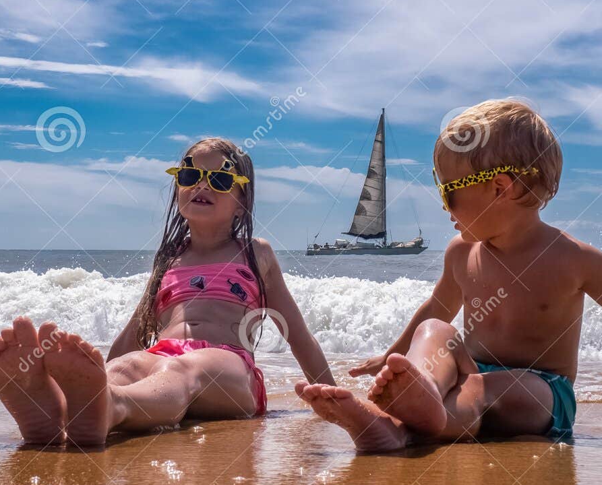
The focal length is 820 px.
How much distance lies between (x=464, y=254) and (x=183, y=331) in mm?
1169

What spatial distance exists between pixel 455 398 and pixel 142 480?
3.29 ft

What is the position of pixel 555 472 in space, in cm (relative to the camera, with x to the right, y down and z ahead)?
(67, 61, 211)

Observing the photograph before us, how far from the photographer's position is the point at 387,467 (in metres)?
2.17

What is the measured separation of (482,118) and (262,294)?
1369 millimetres

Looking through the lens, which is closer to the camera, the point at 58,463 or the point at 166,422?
the point at 58,463

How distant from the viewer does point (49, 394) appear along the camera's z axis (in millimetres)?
2477

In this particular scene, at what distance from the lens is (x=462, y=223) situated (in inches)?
107

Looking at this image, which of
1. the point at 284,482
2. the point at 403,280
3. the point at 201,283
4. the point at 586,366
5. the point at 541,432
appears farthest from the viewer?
the point at 403,280

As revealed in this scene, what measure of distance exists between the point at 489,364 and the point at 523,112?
0.86 meters

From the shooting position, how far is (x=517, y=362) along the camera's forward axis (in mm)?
2736

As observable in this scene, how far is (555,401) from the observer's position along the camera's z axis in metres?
2.69

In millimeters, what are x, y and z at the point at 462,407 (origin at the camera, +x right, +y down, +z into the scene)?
(505, 515, 2518)

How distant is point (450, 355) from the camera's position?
2.55 meters

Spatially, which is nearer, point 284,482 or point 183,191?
point 284,482

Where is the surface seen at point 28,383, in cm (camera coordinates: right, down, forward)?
(-78, 41, 243)

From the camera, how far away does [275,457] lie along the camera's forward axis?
2.37 metres

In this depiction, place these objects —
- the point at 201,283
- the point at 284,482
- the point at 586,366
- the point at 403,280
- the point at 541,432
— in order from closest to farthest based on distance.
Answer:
the point at 284,482 → the point at 541,432 → the point at 201,283 → the point at 586,366 → the point at 403,280

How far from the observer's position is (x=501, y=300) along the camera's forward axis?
8.95 ft

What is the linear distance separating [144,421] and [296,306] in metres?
0.91

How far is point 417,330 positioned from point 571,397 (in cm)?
60

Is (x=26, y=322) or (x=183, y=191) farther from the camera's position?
(x=183, y=191)

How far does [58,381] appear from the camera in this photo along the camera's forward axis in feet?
7.90
